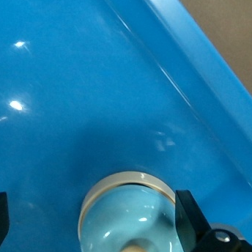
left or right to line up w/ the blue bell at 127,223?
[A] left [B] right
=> [B] right
